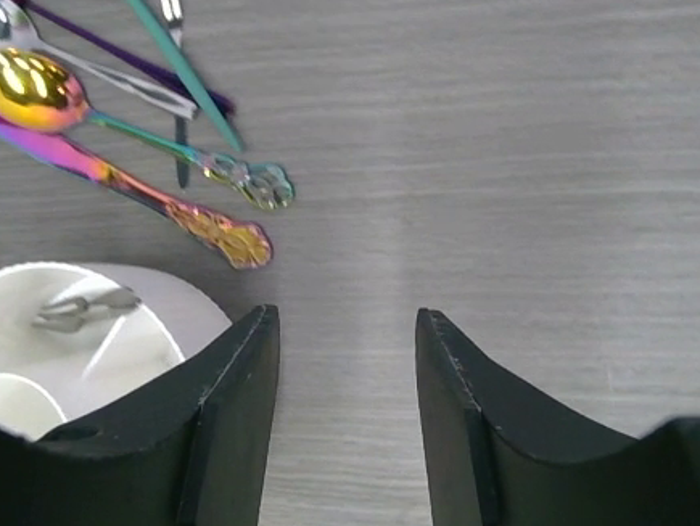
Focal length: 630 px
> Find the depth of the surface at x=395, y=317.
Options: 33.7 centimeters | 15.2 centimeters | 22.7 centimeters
33.7 centimeters
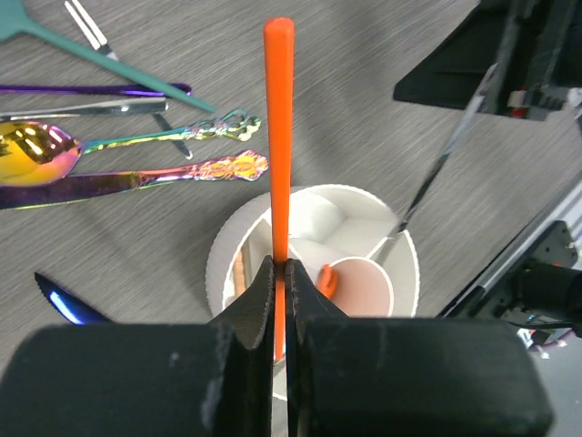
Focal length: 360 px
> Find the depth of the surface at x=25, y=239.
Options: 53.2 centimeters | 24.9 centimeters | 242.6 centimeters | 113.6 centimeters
24.9 centimeters
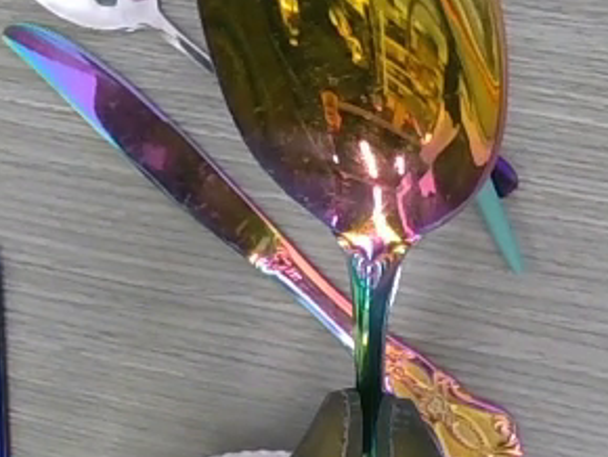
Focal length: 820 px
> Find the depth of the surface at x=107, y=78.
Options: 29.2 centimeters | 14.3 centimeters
29.2 centimeters
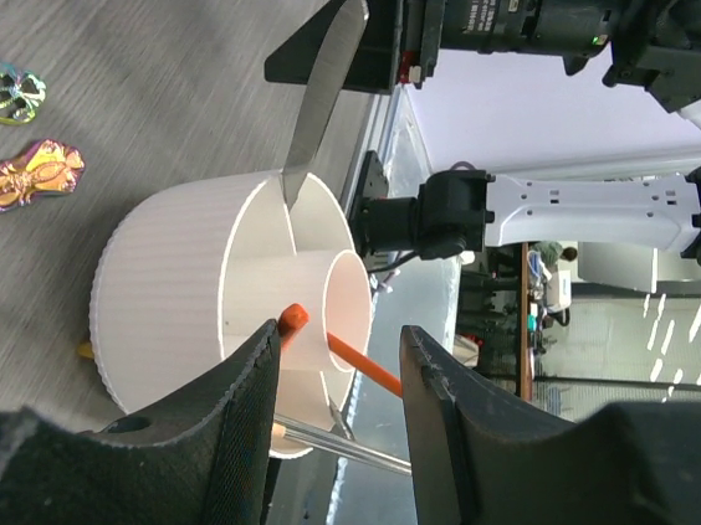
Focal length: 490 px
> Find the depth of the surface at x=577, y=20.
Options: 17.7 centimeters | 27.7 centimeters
27.7 centimeters
